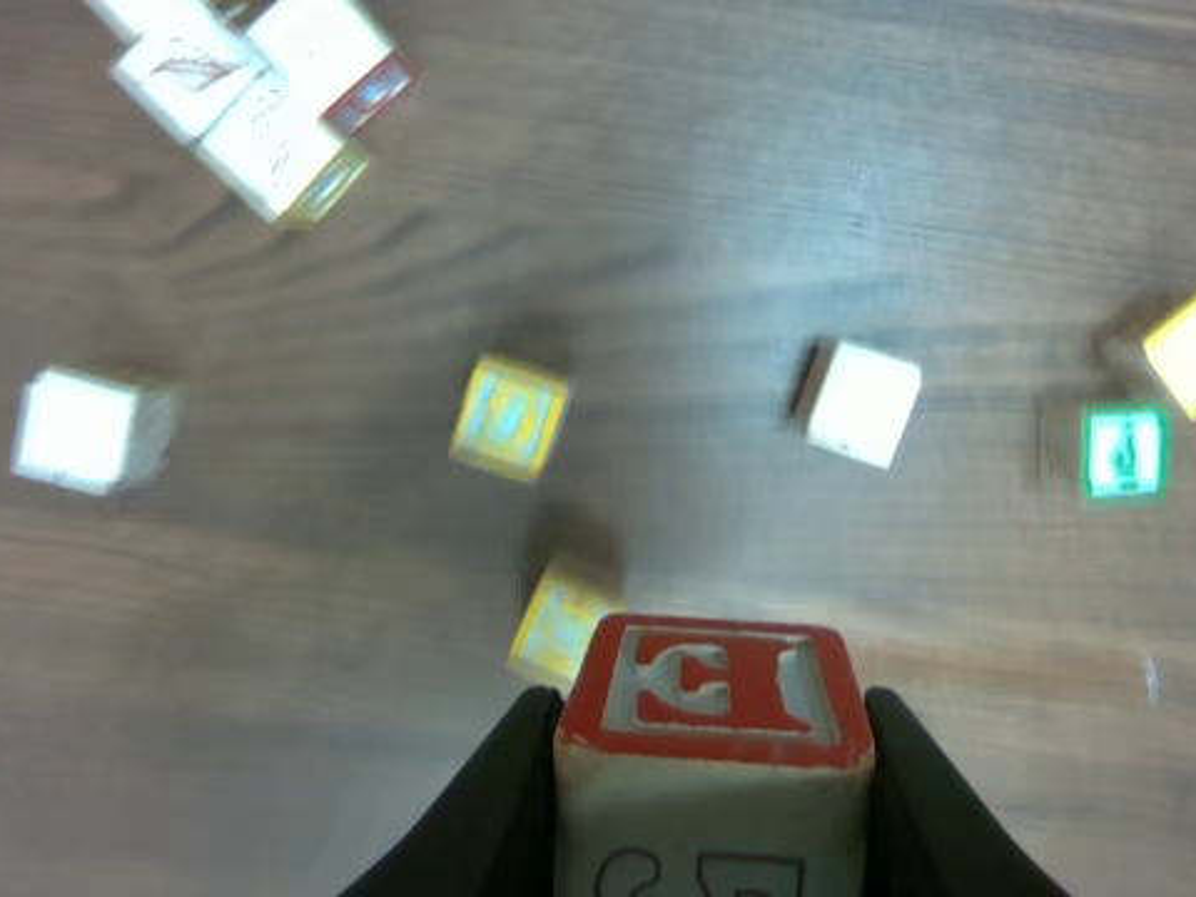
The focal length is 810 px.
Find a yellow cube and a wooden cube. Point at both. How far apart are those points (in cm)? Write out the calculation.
Yellow cube: at (514, 409), depth ≈ 25.5 cm
Wooden cube: at (713, 736), depth ≈ 7.8 cm
Offset across the image ≈ 7.1 cm
Depth offset = 25.5 − 7.8 = 17.7 cm
Total distance = √(offset across the image² + depth offset²) = √(7.1² + 17.7²) = 19.1 cm
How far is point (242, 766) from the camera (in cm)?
30.6
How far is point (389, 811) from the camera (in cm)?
31.2
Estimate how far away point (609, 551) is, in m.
0.297
